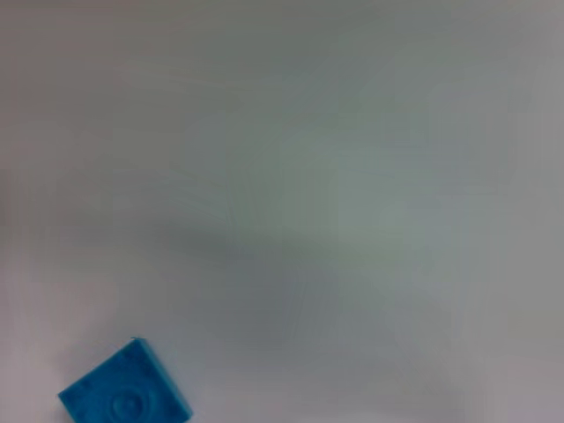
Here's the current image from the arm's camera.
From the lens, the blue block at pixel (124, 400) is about 0.179 meters away.
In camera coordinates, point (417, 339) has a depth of 0.193 meters.
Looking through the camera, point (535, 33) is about 0.216 meters away.
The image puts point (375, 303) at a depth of 0.195 meters.
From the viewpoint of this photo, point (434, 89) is 0.211 meters away.
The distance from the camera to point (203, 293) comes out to 0.196 meters.
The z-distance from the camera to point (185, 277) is 0.197 meters.
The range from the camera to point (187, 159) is 0.205 meters.
